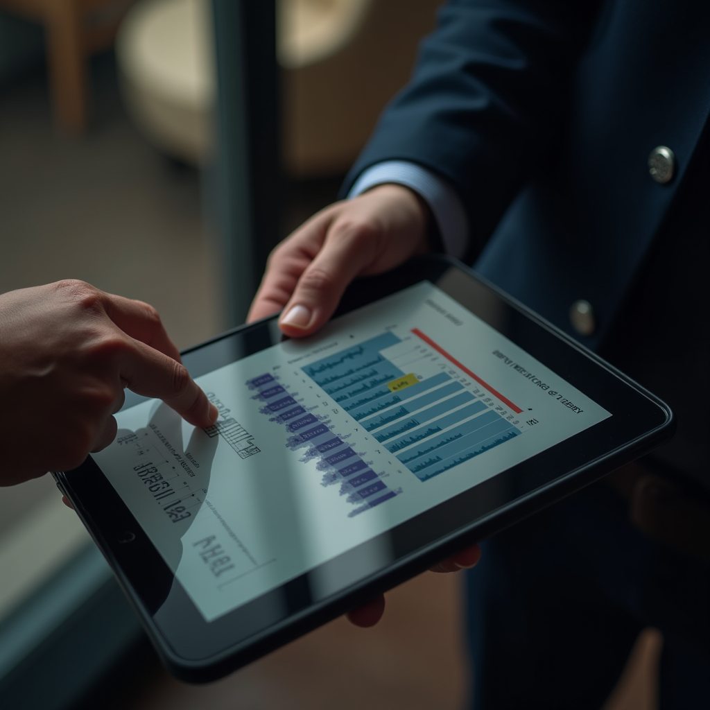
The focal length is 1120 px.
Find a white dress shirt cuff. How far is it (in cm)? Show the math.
Location: (427, 193)
Edge pixels: (375, 165), (467, 230)
Size in pixels = sqrt((467 - 375)^2 + (230 - 165)^2) = 113 px
Real size: about 6.5 cm
Distance = focal length * real size / size in pixels = 1120 * 6.5 / 113 = 64.4 cm
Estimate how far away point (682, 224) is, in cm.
59.0
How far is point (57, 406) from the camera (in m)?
0.48
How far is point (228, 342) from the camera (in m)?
0.59
